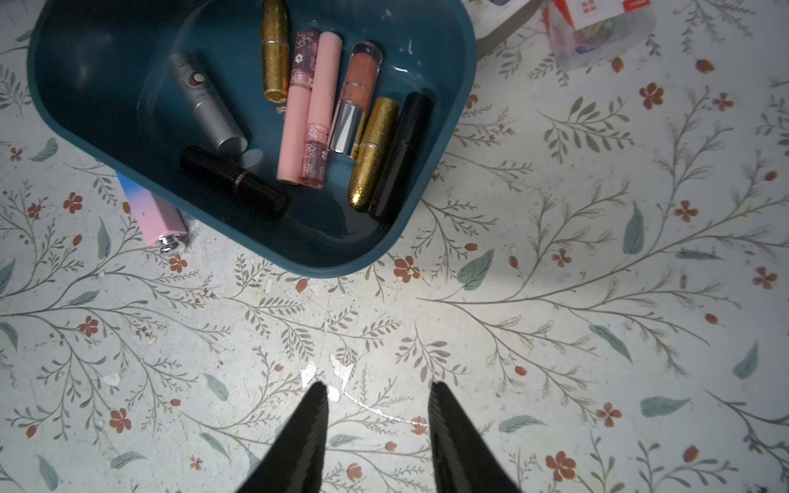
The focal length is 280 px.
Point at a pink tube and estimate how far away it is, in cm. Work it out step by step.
Position in the image: (289, 170)
Edges: (287, 182), (308, 29)
Size in pixels = sqrt((308 - 287)^2 + (182 - 29)^2) = 154 px
Actual size: about 10.6 cm
Depth = focal length * actual size / size in pixels = 280 * 10.6 / 154 = 19.3 cm
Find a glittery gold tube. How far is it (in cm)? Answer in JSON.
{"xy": [379, 127], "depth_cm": 19.3}
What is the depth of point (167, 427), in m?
0.217
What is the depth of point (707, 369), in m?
0.187
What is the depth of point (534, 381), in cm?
19.7
